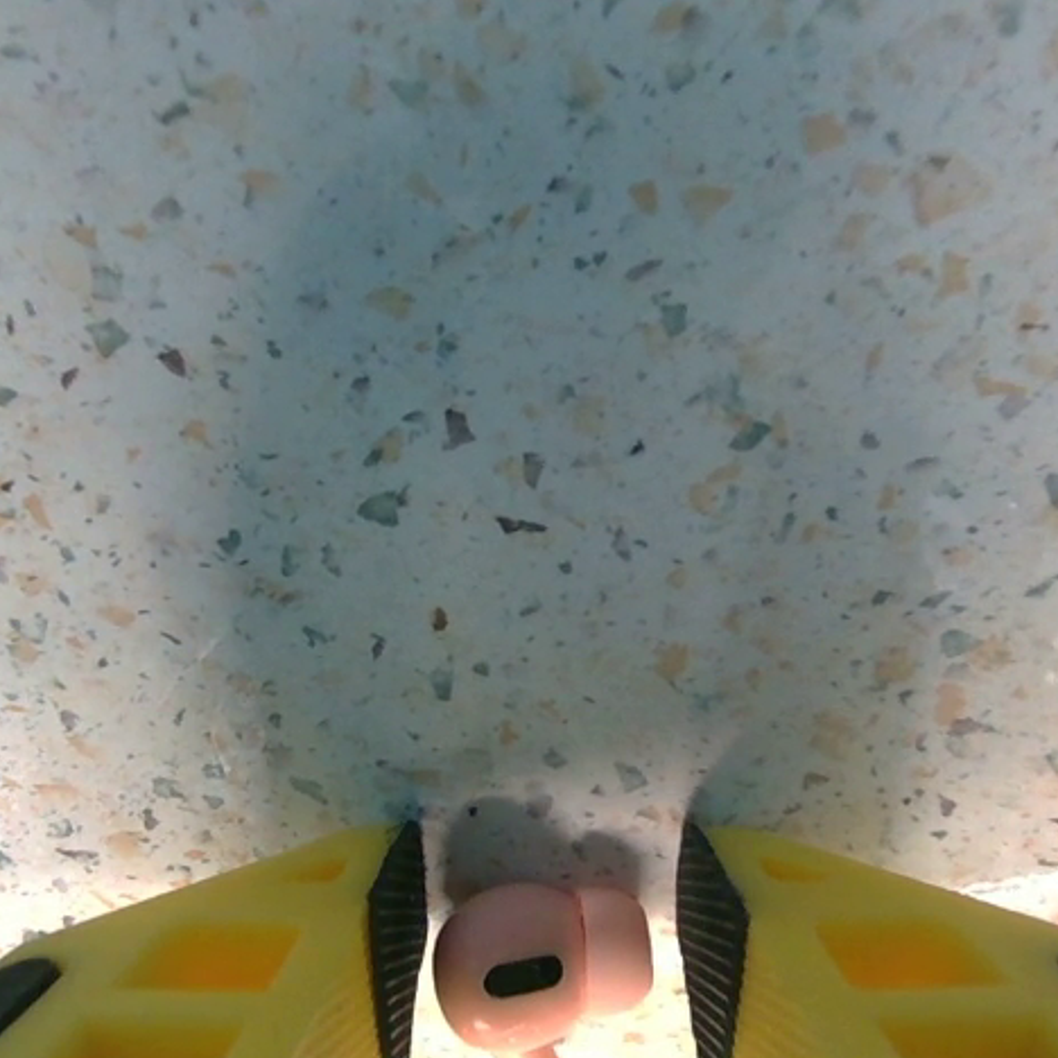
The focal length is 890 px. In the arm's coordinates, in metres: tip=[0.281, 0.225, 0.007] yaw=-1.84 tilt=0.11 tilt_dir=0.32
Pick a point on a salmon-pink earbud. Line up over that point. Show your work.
Salmon-pink earbud: pixel (536, 961)
Where the gripper would land: (552, 869)
Gap right in the image ≈ -0.002 m
Gap up in the image ≈ -0.001 m
Image right, in the arm's axes = (cos(yaw), sin(yaw)) = (cos(-1.84), sin(-1.84)) = (-0.266, -0.964)
Image up, in the arm's axes = (-sin(yaw), cos(yaw)) = (0.964, -0.266)
Move = gap right × image right + gap up × image up = -0.002 × (-0.266, -0.964) + (-0.001) × (0.964, -0.266) = (0.000, 0.002) m
New position = tip + move = (0.281, 0.225) + (0.000, 0.002) = (0.281, 0.227) m
Distance to move = √(0.000² + 0.002²) = 0.002 m
Lined up to begin with (within 0.02 m)? 0.002 < 0.02, so yes
